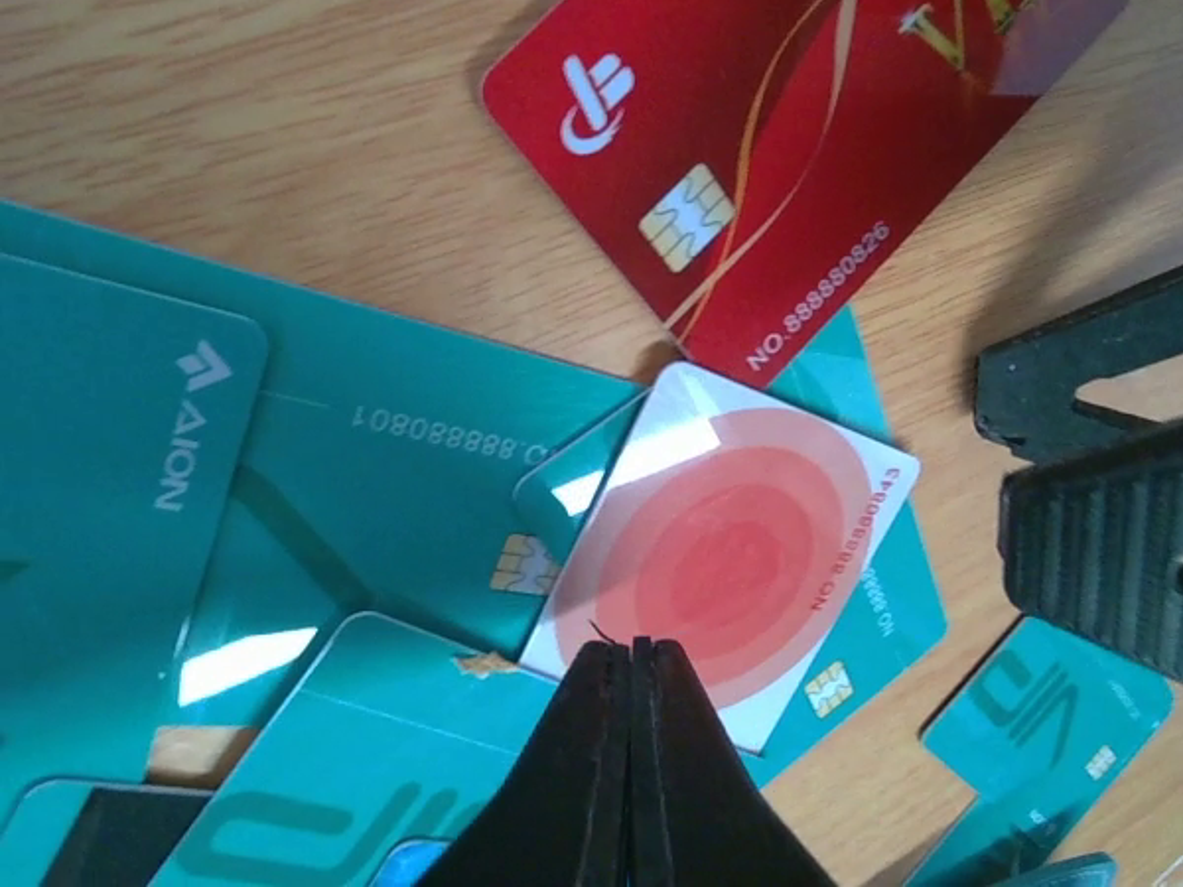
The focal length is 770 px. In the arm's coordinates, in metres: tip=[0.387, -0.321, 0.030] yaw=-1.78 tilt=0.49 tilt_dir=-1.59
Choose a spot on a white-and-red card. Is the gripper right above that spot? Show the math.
White-and-red card: pixel (740, 552)
Spot straight below the gripper: (583, 619)
Error right in the picture ≈ 0.026 m
Error up in the picture ≈ 0.004 m
Picture right, in the arm's axes = (cos(yaw), sin(yaw)) = (cos(-1.78), sin(-1.78)) = (-0.208, -0.978)
Picture up, in the arm's axes = (-sin(yaw), cos(yaw)) = (0.978, -0.208)
Move = error right · picture right + error up · picture up = 0.026 · (-0.208, -0.978) + 0.004 · (0.978, -0.208) = (-0.001, -0.026) m
Target = tip + move = (0.387, -0.321) + (-0.001, -0.026) = (0.386, -0.347) m
Length of the move = √((-0.001)² + (-0.026)²) = 0.026 m
Lined up (within 0.02 m)? 0.026 ≥ 0.02, so no
